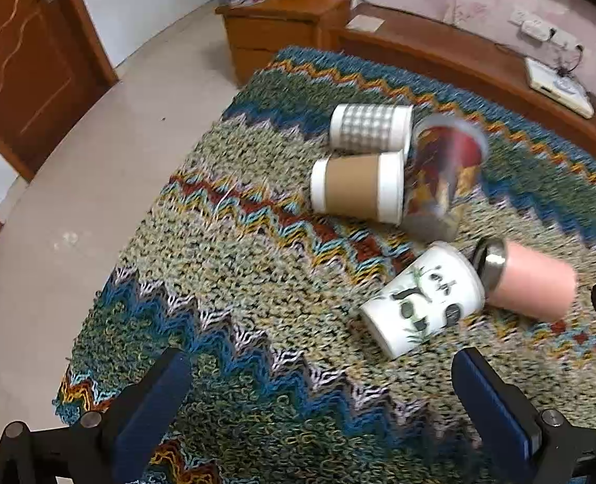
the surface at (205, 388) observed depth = 0.259m
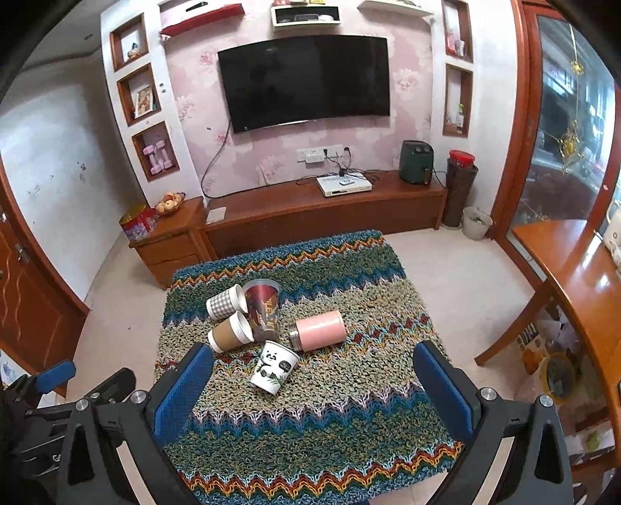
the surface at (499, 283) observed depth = 1.299m
